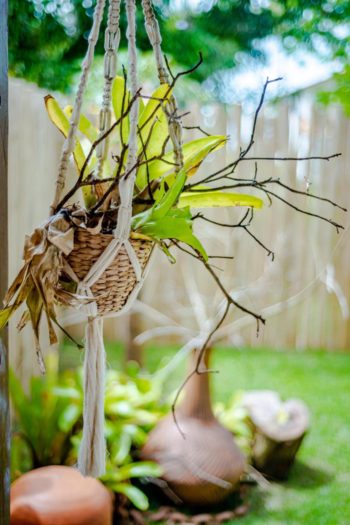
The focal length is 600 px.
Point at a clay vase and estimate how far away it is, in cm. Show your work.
Position in the image: (198, 448)
Endpoints: (193, 352), (205, 504)
Span in pixels = sqrt((205 - 193)^2 + (504 - 352)^2) = 152 px
True span: about 52.9 cm
Distance from the camera = focal length * true span / span in pixels = 600 * 52.9 / 152 = 208.8 cm
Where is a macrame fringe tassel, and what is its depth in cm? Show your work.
Position in the image: (93, 402)
Endpoints: (91, 476), (95, 317)
Span in pixels = sqrt((95 - 91)^2 + (476 - 317)^2) = 159 px
True span: about 33.2 cm
Distance from the camera = focal length * true span / span in pixels = 600 * 33.2 / 159 = 125.3 cm
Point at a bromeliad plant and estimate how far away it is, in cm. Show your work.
Position in the image: (152, 171)
Endpoints: (48, 95), (207, 256)
Span in pixels = sqrt((207 - 48)^2 + (256 - 95)^2) = 226 px
True span: about 47.6 cm
Distance from the camera = focal length * true span / span in pixels = 600 * 47.6 / 226 = 126.4 cm
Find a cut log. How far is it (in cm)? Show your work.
Position in the image: (275, 431)
Endpoints: (272, 391), (279, 478)
Span in pixels = sqrt((279 - 272)^2 + (478 - 391)^2) = 87 px
True span: about 33.6 cm
Distance from the camera = focal length * true span / span in pixels = 600 * 33.6 / 87 = 231.7 cm
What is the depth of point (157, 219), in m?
1.190
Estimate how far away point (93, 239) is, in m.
1.145
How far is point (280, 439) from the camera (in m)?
2.275
